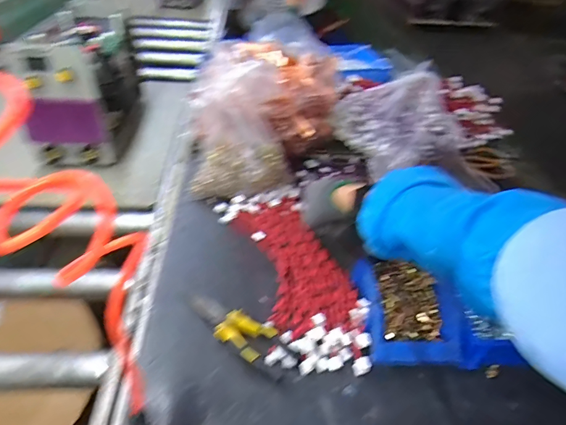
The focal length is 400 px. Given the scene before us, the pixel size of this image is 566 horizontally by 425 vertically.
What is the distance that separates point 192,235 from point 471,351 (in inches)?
17.85

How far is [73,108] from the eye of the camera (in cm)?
77.3

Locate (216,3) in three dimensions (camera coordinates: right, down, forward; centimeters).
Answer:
(-32.2, -101.7, 196.9)

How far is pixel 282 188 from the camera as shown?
2.669 feet

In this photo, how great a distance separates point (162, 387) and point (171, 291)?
0.135 metres

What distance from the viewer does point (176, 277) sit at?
63.0cm

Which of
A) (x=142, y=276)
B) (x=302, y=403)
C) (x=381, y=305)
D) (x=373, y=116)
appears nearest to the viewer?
(x=302, y=403)

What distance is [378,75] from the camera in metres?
1.091

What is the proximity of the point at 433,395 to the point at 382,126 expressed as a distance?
22.78 inches

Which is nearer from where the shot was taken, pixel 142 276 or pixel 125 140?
pixel 142 276

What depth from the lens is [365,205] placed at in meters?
0.492

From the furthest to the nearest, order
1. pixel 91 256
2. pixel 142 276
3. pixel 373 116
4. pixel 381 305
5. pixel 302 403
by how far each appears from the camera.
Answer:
pixel 373 116, pixel 142 276, pixel 381 305, pixel 302 403, pixel 91 256

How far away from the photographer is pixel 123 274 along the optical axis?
0.654 m

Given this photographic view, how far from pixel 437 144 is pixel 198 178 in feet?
1.583

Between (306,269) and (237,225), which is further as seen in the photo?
(237,225)

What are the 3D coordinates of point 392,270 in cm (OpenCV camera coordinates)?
(15.9, 8.5, 58.9)

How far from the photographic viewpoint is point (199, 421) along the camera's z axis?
1.508 ft

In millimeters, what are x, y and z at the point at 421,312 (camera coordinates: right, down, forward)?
(187, 134, 545)

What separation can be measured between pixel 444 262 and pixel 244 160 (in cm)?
45.2

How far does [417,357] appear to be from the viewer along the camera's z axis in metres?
0.508

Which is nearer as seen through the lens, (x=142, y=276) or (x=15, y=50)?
(x=142, y=276)

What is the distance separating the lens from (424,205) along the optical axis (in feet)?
1.400

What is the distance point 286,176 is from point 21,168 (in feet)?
1.735
